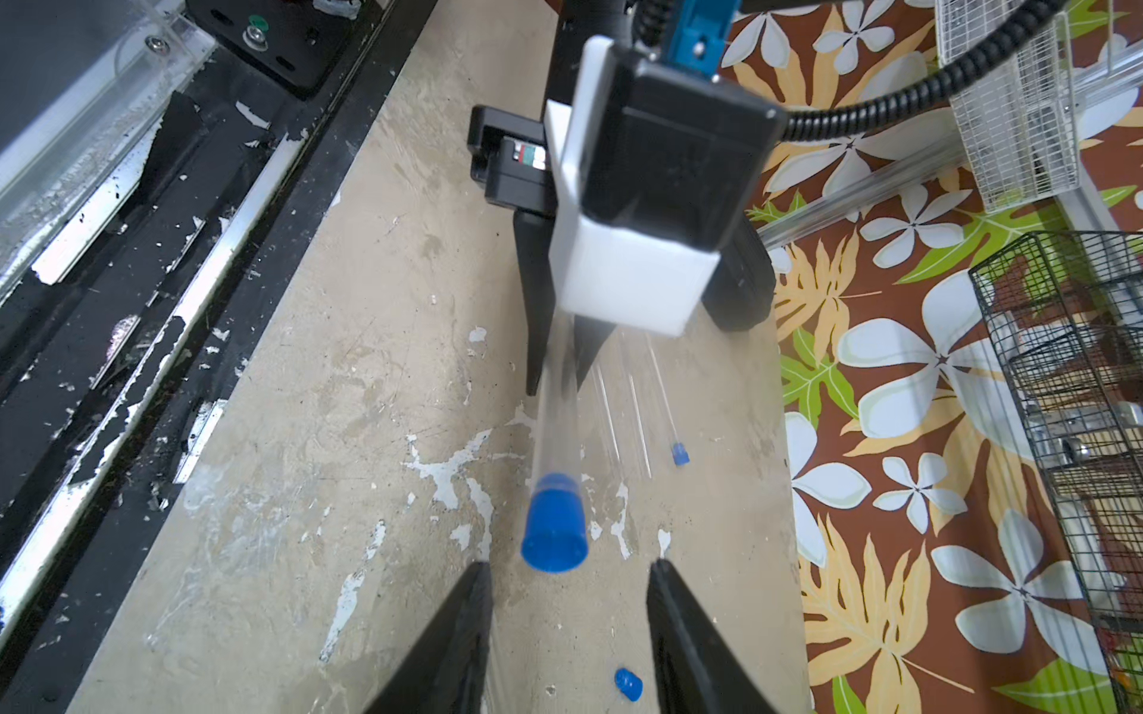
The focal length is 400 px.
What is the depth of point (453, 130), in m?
0.362
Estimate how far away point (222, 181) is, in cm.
23.7
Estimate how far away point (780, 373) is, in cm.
71.7
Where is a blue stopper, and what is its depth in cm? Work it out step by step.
Location: (553, 556)
Endpoints: (526, 518), (586, 528)
Apparent size = √((586 − 526)² + (528 − 518)²) = 61 px
Real size ≈ 1.5 cm
Depth = focal length × real size ÷ apparent size = 400 × 1.5 ÷ 61 = 9.8 cm
